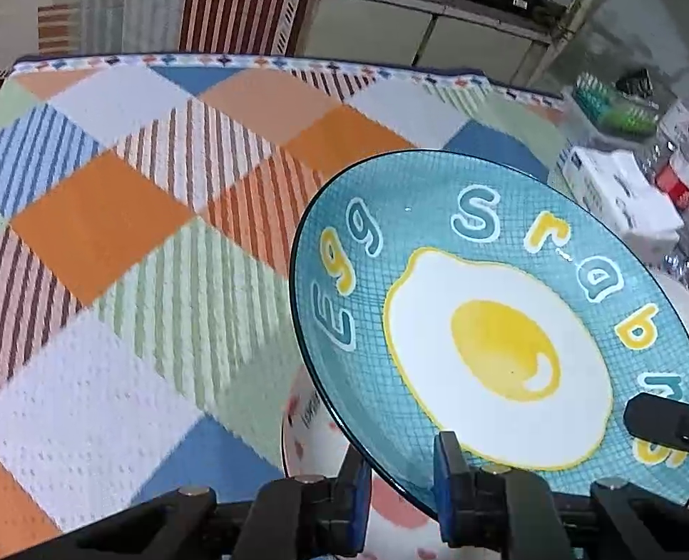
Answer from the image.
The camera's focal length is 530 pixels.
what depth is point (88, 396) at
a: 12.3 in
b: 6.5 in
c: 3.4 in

a

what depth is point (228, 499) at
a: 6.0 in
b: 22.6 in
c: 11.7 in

c

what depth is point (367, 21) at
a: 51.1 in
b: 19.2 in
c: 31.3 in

a

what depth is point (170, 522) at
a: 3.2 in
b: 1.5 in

a

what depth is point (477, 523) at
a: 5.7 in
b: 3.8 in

b

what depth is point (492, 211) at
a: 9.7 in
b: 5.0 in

a

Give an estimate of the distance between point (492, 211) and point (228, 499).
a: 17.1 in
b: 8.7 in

b

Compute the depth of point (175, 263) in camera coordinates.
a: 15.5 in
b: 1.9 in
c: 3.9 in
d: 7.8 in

a

